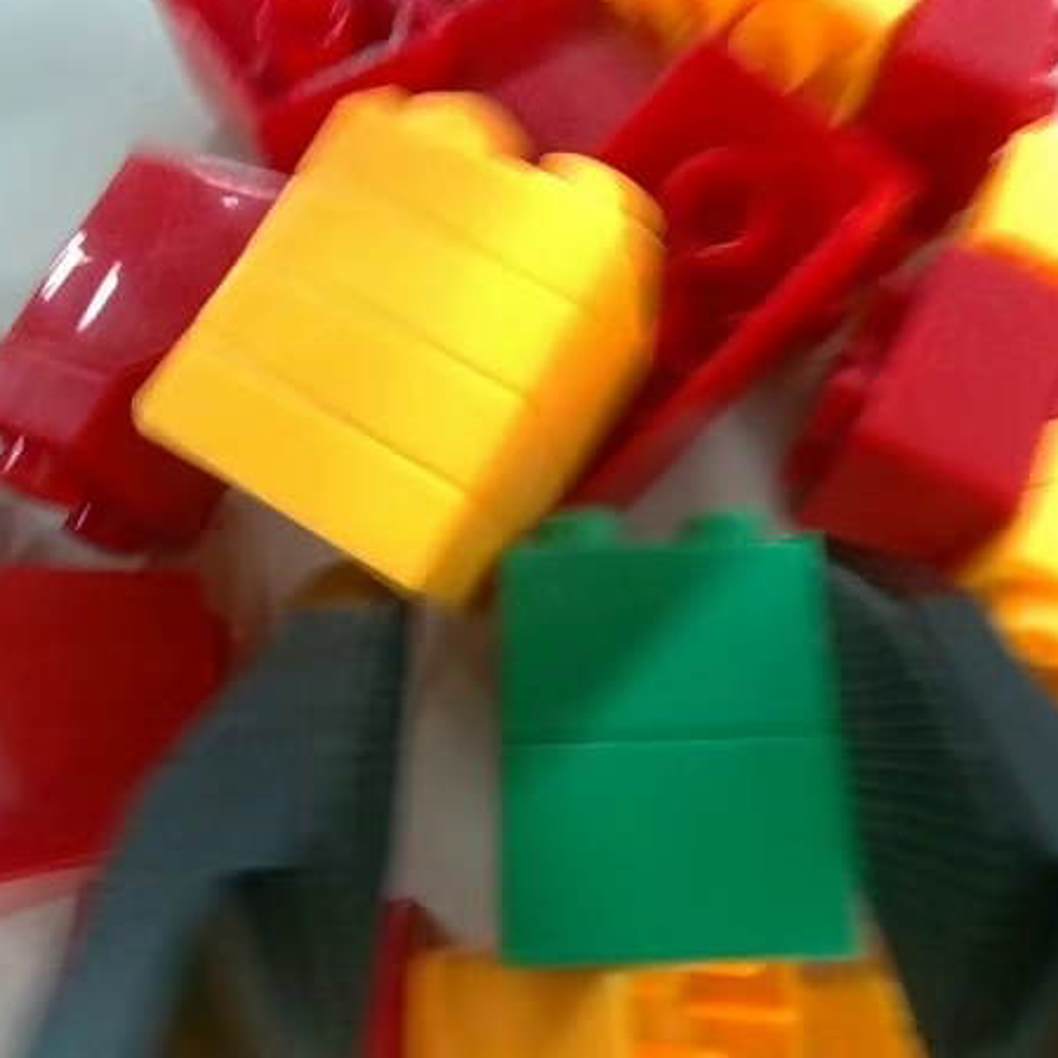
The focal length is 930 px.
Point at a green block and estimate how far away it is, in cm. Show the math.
Position in the image: (672, 752)
Endpoints: (674, 536), (681, 963)
Span in the image = sqrt((681 - 674)^2 + (963 - 536)^2) = 427 px
Physical span: about 3.7 cm
Distance = focal length * physical span / span in the image = 930 * 3.7 / 427 = 8.1 cm
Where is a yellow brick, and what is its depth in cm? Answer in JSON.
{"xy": [415, 361], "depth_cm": 8.2}
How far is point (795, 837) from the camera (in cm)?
8.1
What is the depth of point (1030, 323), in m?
0.090
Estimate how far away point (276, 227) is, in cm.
8.6
